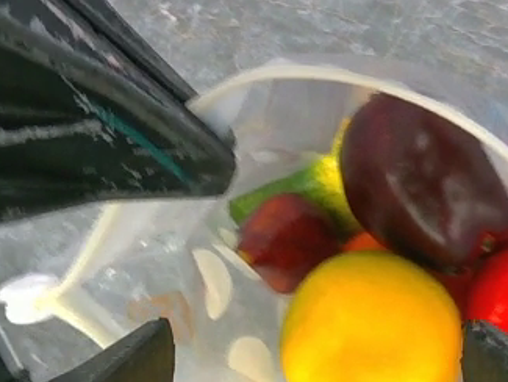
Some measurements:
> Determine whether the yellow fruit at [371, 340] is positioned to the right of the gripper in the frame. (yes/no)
Yes
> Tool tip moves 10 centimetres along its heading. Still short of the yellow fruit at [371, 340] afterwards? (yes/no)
No
